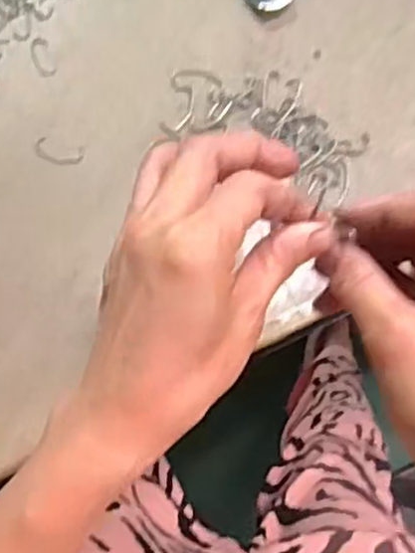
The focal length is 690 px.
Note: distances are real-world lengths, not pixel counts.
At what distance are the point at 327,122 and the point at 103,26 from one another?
16.0 cm

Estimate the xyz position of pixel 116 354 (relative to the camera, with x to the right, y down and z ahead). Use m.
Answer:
(-0.035, 0.030, 0.260)

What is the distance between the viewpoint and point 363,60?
474 millimetres

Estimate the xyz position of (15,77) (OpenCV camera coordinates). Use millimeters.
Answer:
(-129, -132, 457)

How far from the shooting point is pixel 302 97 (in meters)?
0.464

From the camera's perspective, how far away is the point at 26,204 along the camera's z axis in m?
0.441

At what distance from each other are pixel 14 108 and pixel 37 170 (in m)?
0.045

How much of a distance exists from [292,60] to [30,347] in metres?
0.249

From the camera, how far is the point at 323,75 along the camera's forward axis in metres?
0.469

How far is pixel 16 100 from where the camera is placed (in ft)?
1.488

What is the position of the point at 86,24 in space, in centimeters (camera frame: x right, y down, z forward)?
(-8.3, -16.6, 46.9)

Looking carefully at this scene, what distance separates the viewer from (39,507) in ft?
0.838

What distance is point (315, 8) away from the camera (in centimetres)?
47.9

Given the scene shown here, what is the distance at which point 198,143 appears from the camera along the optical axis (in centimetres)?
28.5

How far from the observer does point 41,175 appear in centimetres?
44.6
